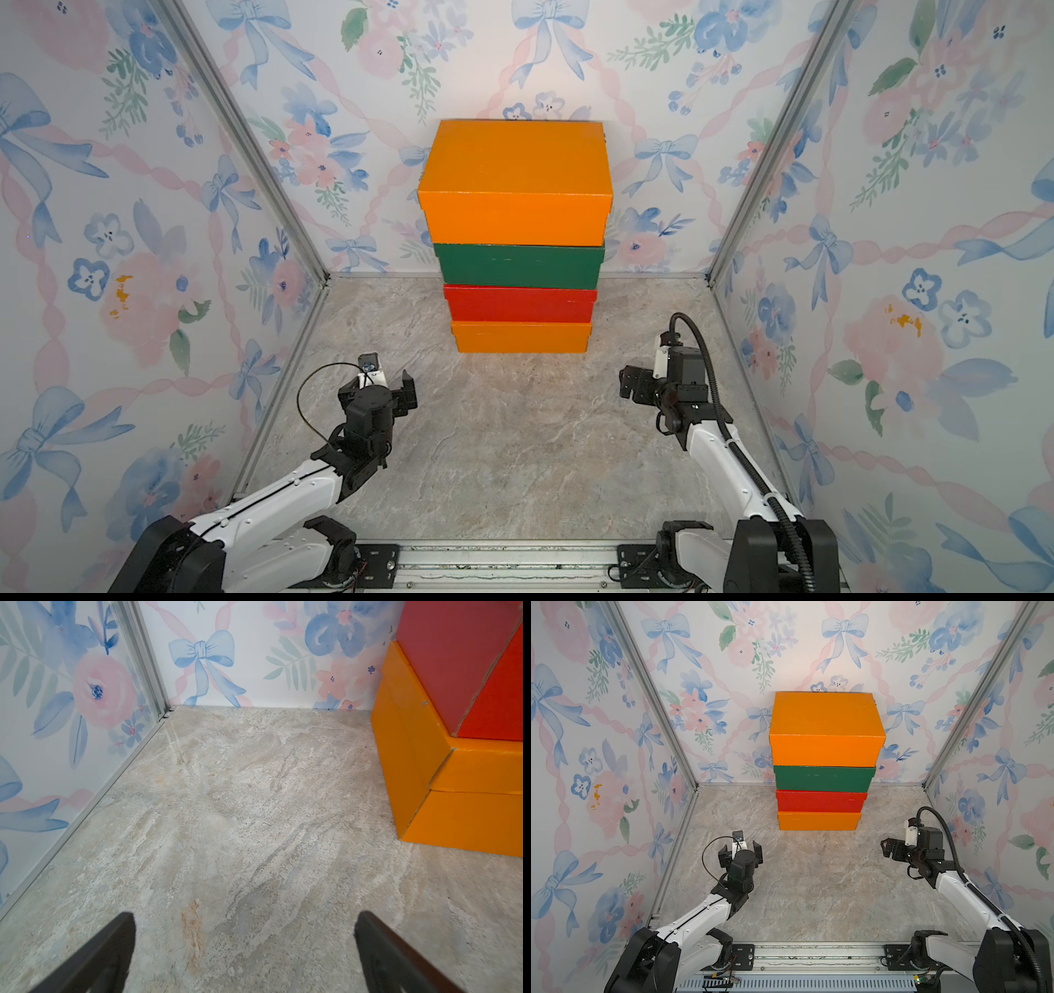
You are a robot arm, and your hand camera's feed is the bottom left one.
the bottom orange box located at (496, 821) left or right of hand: Right.
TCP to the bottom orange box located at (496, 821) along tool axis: 108 millimeters.
